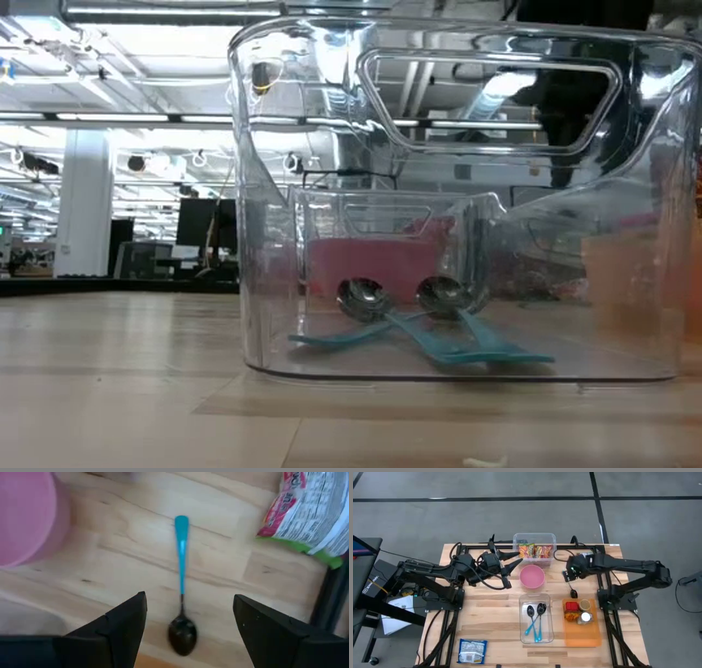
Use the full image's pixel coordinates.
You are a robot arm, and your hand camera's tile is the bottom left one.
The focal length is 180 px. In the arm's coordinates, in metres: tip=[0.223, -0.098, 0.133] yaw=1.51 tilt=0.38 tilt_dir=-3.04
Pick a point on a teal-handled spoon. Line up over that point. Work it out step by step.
Teal-handled spoon: pixel (181, 570)
Where the gripper would land: (188, 585)
Error right in the image ≈ -0.011 m
Error up in the image ≈ 0.021 m
Image right, in the arm's axes = (cos(yaw), sin(yaw)) = (cos(1.51), sin(1.51)) = (0.061, 0.998)
Image up, in the arm's axes = (-sin(yaw), cos(yaw)) = (-0.998, 0.061)
Move = error right * image right + error up * image up = -0.011 * (0.061, 0.998) + 0.021 * (-0.998, 0.061) = (-0.022, -0.010) m
New position = tip + move = (0.223, -0.098) + (-0.022, -0.010) = (0.201, -0.108) m
Distance to move = sqrt((-0.022)^2 + (-0.010)^2) = 0.024 m
Lined up already (within 0.02 m)? 0.024 >= 0.02, so no
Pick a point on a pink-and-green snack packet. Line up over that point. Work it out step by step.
Pink-and-green snack packet: pixel (311, 515)
Where the gripper would land: (188, 585)
Error right in the image ≈ 0.146 m
Error up in the image ≈ 0.086 m
Image right, in the arm's axes = (cos(yaw), sin(yaw)) = (cos(1.51), sin(1.51)) = (0.061, 0.998)
Image up, in the arm's axes = (-sin(yaw), cos(yaw)) = (-0.998, 0.061)
Move = error right * image right + error up * image up = 0.146 * (0.061, 0.998) + 0.086 * (-0.998, 0.061) = (-0.077, 0.151) m
New position = tip + move = (0.223, -0.098) + (-0.077, 0.151) = (0.146, 0.053) m
Distance to move = sqrt((-0.077)^2 + 0.151^2) = 0.169 m
Lined up already (within 0.02 m)? 0.169 >= 0.02, so no
